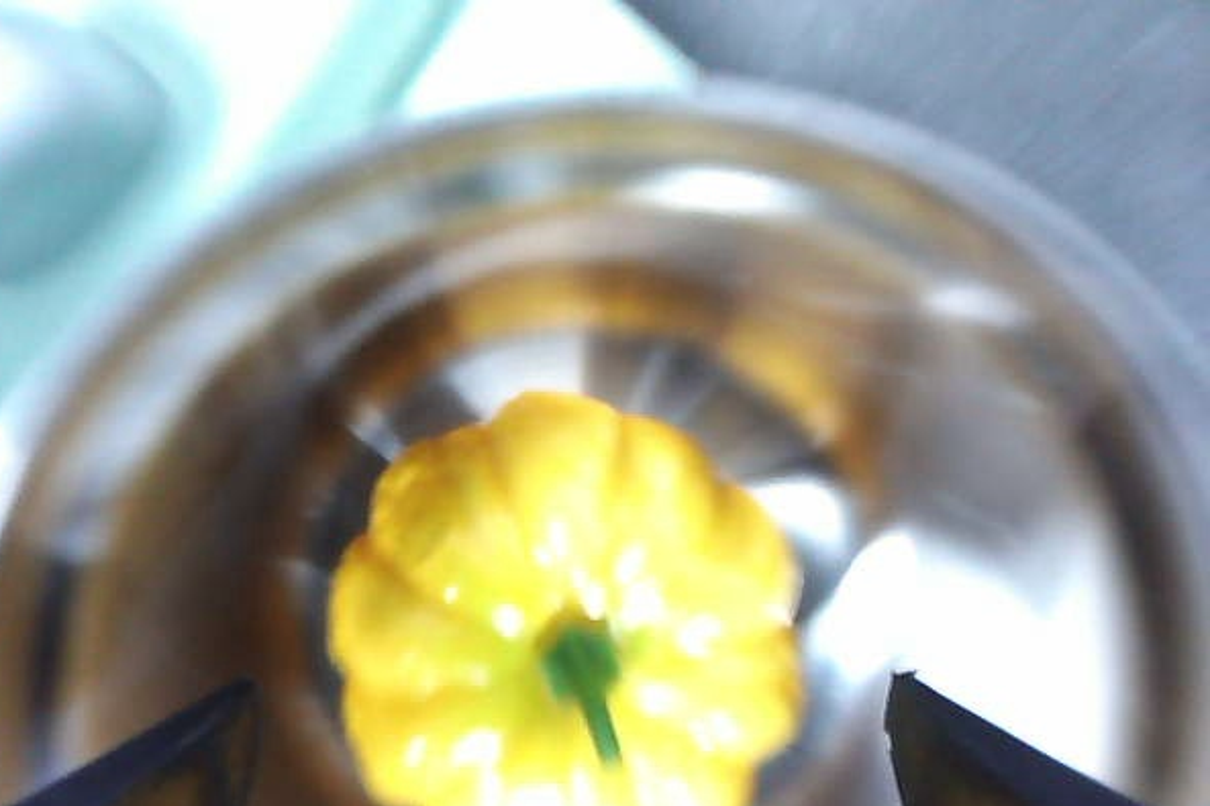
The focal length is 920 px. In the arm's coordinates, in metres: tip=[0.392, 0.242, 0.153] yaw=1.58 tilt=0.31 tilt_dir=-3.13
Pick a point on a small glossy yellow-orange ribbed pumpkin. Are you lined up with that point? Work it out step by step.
Small glossy yellow-orange ribbed pumpkin: at (570, 627)
Where the gripper would land: (579, 680)
Error right in the image ≈ -0.002 m
Error up in the image ≈ 0.008 m
Image right, in the arm's axes = (cos(yaw), sin(yaw)) = (cos(1.58), sin(1.58)) = (-0.009, 1.000)
Image up, in the arm's axes = (-sin(yaw), cos(yaw)) = (-1.000, -0.009)
Move = error right * image right + error up * image up = -0.002 * (-0.009, 1.000) + 0.008 * (-1.000, -0.009) = (-0.008, -0.002) m
Goal = tip + move = (0.392, 0.242) + (-0.008, -0.002) = (0.384, 0.240) m
Distance to move = sqrt((-0.008)^2 + (-0.002)^2) = 0.008 m
Lined up (within 0.02 m)? 0.008 < 0.02, so yes
